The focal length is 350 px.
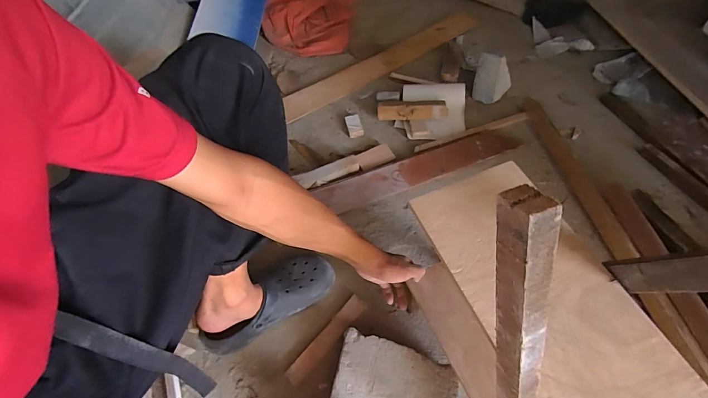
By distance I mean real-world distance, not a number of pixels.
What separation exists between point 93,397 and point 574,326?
0.490 meters

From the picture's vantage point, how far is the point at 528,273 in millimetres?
204

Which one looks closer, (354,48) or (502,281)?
(502,281)

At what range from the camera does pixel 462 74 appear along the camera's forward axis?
1.097 meters

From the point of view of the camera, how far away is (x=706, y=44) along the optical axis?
1.050m

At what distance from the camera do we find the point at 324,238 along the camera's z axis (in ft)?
1.547

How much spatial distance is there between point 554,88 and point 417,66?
413 mm

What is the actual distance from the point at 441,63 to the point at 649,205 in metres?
0.680

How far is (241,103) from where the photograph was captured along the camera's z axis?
379mm

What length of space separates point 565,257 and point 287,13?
1.163 metres

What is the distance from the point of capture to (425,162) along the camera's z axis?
89.1cm

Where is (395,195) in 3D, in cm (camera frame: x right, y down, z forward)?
(10.1, -0.7, 84.8)

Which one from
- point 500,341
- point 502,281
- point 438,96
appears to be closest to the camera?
point 502,281

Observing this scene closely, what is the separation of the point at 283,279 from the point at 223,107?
0.401 m

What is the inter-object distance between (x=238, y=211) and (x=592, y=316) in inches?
15.05

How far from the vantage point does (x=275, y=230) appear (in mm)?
422

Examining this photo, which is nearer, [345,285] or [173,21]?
[345,285]

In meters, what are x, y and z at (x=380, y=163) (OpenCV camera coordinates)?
(0.068, -0.091, 0.901)

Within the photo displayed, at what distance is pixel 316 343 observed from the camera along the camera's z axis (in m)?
0.669

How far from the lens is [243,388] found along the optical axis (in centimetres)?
64.2

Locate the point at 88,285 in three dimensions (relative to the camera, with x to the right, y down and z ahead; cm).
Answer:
(-28.3, 9.2, 37.4)

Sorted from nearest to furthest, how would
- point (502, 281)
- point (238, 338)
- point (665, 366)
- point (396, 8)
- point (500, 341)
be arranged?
point (502, 281) < point (500, 341) < point (665, 366) < point (238, 338) < point (396, 8)
